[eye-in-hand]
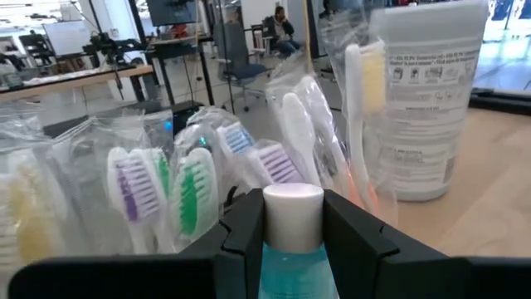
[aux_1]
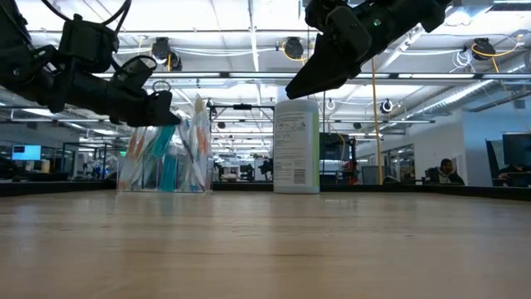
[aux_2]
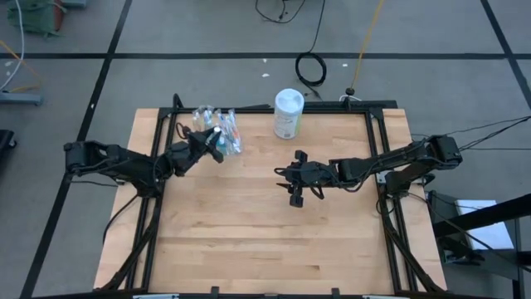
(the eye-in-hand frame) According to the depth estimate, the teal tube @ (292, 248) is 9 cm from the camera.
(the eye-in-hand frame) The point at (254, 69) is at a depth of 348 cm.
